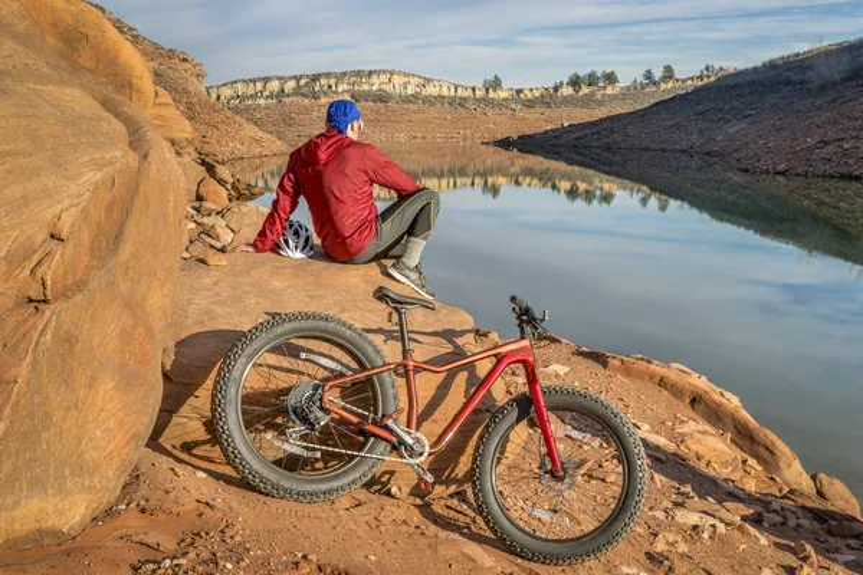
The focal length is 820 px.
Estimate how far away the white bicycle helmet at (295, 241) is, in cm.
633.2
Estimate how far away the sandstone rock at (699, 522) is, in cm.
557.0
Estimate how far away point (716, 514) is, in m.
5.81
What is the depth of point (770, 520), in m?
6.04
